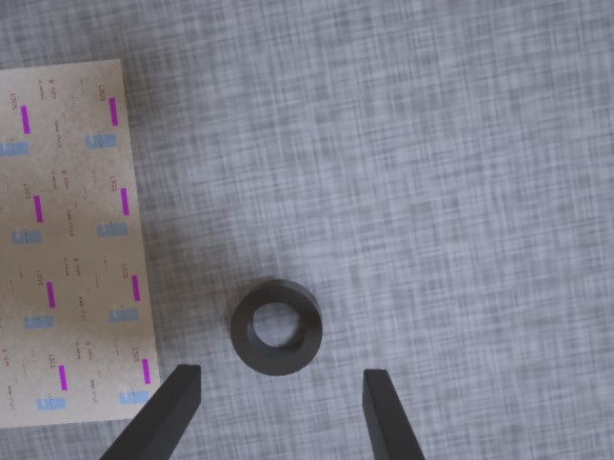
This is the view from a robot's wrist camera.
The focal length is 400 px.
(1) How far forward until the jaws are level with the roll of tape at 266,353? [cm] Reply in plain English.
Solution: In the gripper's forward direction, the gap from the tips to the roll of tape measures 7.7 cm.
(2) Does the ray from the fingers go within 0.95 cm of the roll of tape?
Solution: nope
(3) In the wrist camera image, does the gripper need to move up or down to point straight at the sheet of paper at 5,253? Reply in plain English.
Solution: The gripper, to aim squarely at the sheet of paper, must move in the image up.
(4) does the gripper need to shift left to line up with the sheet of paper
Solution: yep
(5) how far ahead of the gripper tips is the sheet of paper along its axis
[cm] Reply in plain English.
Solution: The approach depth from the fingertips to the sheet of paper is about 9.2 cm.
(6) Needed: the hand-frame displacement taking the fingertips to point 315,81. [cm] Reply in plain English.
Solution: Relative to the gripper's fingertips, point 315,81 is positioned 1.3 cm right, 13.5 cm up and 9.0 cm forward.
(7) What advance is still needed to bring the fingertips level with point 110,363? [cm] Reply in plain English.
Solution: The approach-axis offset between the TCP and point 110,363 is 9.1 cm.
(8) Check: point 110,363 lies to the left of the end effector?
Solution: yep
